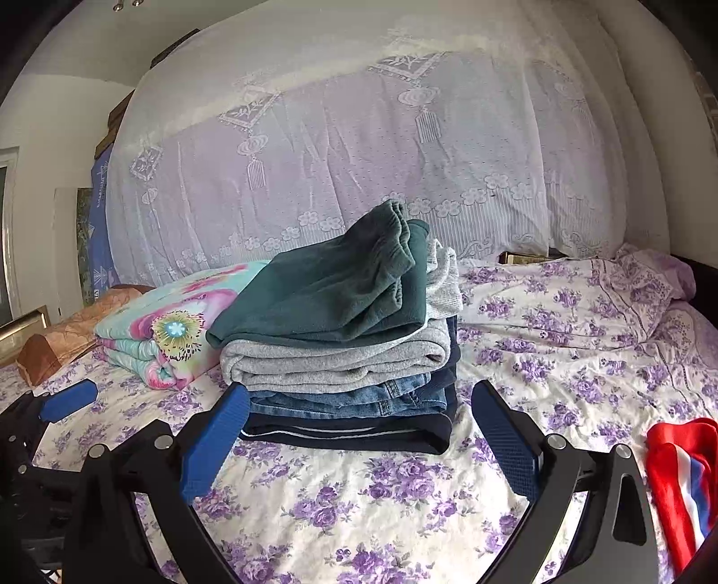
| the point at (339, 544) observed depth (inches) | 5.9 |
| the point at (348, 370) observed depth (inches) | 10.0 |
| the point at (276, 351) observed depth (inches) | 9.6 |
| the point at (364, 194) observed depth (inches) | 23.3 |
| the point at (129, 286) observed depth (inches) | 28.7 |
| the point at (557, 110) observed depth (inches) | 15.0 |
